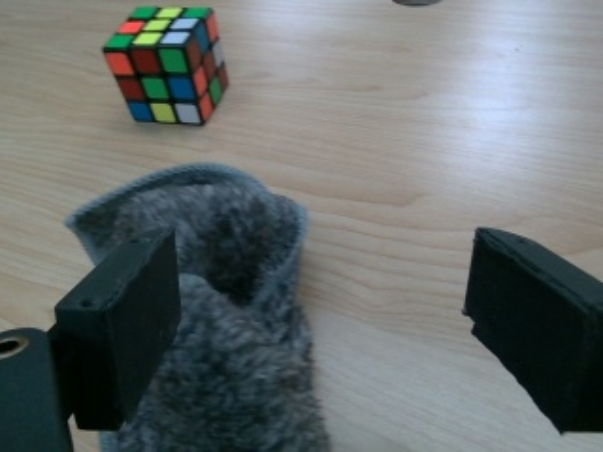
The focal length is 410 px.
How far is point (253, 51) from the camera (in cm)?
34.5
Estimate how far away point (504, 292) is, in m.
0.082
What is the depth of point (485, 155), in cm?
23.7
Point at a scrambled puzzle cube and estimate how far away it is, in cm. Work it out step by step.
Pixel: (164, 55)
Opposite edges: (108, 65), (223, 65)
Apparent span = 223 - 108 = 115 px
Real span ~ 7.6 cm
Distance from the camera = focal length * real span / apparent span = 410 * 7.6 / 115 = 27.1 cm
